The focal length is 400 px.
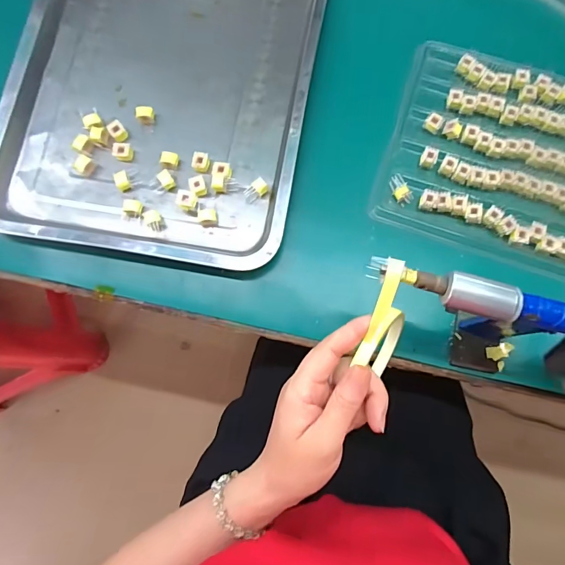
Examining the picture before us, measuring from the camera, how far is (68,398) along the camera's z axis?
1.044m

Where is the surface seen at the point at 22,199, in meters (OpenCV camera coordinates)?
(-0.252, -0.082, 0.400)

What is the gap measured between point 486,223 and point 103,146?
0.381 metres

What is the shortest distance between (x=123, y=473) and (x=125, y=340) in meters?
0.365

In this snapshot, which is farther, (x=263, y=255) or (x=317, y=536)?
(x=263, y=255)

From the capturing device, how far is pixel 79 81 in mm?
417

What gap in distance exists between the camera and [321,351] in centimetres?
27.7

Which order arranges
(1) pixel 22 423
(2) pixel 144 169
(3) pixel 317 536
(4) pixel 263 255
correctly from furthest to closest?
1. (1) pixel 22 423
2. (2) pixel 144 169
3. (4) pixel 263 255
4. (3) pixel 317 536

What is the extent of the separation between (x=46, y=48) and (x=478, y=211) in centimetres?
46.1

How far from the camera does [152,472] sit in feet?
3.650

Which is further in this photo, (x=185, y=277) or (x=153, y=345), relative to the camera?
(x=153, y=345)

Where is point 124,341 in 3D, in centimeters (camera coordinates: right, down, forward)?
(-40.6, 14.9, 107.0)

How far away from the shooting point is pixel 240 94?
0.415m

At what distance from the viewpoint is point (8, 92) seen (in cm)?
40.0

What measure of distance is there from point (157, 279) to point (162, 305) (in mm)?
25

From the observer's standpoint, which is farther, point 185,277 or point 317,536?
point 185,277

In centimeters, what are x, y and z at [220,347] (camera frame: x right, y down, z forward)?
(-16.5, 17.1, 109.8)

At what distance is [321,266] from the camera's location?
1.293ft

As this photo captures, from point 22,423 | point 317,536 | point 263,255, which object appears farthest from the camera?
point 22,423

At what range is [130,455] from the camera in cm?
110.7

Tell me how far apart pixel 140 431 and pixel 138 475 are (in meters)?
0.122

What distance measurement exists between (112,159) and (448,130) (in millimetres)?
338

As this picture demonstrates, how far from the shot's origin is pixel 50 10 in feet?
1.384
